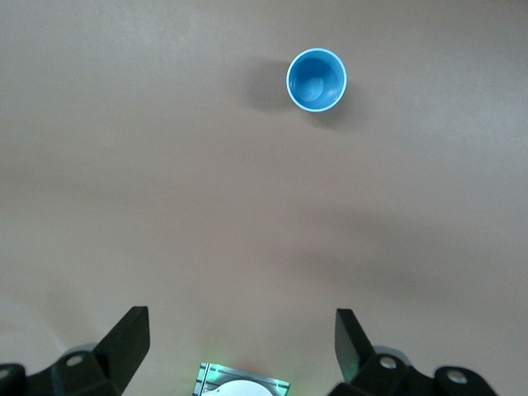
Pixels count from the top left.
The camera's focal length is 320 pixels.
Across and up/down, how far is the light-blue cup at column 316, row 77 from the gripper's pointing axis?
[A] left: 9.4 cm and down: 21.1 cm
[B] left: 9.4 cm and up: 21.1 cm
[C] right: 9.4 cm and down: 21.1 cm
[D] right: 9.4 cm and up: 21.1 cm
[D] right: 9.4 cm and up: 21.1 cm
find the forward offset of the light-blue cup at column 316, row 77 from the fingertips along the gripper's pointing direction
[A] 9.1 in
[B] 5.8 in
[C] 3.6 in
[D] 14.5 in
[D] 14.5 in
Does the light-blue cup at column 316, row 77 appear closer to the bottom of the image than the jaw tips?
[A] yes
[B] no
[B] no
